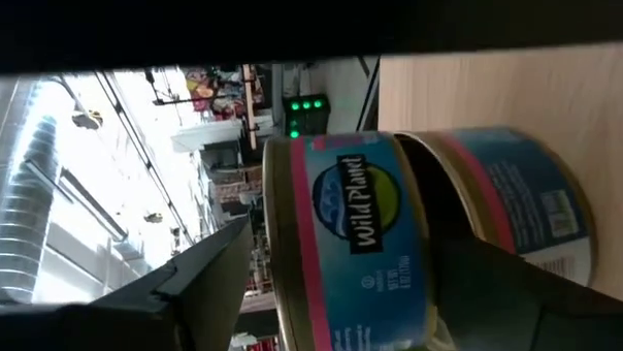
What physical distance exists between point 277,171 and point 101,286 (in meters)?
4.245

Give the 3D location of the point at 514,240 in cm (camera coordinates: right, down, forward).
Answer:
(6.2, 2.0, 10.3)

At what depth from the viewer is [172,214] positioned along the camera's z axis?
4.507m

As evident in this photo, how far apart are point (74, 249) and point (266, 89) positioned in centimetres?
254.9

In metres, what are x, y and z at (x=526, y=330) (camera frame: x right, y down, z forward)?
(0.043, 0.031, 0.066)

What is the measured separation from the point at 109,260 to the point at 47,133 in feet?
5.227

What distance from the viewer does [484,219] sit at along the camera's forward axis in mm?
103

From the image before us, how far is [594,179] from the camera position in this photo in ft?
0.366

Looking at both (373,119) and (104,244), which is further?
(104,244)

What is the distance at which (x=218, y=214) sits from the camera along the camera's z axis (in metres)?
4.658

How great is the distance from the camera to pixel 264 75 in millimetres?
3478

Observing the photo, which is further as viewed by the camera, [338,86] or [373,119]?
[338,86]

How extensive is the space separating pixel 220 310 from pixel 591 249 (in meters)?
0.119

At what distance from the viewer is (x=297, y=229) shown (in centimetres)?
9.8

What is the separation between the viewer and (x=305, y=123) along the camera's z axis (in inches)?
140.57

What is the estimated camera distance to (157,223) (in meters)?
4.382

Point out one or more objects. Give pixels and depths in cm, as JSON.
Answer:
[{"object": "blue-labelled tin", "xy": [341, 237], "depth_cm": 9.6}]

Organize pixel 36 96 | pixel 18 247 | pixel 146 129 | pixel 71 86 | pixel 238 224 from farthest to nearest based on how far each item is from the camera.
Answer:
1. pixel 146 129
2. pixel 71 86
3. pixel 36 96
4. pixel 18 247
5. pixel 238 224
